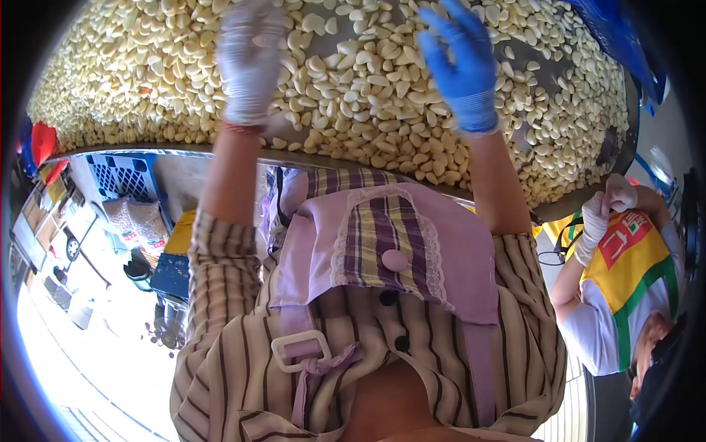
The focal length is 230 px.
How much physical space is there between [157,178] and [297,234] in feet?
7.104

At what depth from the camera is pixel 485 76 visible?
16.2 cm

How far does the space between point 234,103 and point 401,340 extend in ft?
0.859

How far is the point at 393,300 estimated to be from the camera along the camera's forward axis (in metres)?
0.168

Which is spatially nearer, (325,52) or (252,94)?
(252,94)

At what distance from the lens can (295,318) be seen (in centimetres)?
14.4

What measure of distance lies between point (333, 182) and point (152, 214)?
2353 mm

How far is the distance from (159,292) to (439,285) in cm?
236.1

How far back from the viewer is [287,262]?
0.600ft

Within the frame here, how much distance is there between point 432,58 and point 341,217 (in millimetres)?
189

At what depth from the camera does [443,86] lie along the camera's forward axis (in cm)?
19.1

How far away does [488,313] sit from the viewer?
154 millimetres

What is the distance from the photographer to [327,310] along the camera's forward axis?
0.164 metres

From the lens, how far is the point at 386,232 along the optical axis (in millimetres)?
183

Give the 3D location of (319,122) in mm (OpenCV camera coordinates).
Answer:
(-57, -172, 343)

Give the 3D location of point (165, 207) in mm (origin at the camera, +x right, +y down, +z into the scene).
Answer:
(-2042, -207, 1817)

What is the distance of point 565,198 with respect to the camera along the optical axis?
0.419m

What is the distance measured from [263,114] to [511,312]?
0.996 feet

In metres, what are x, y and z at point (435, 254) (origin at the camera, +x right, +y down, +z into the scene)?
(0.068, 0.023, 0.180)

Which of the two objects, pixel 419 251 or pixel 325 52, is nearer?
pixel 419 251
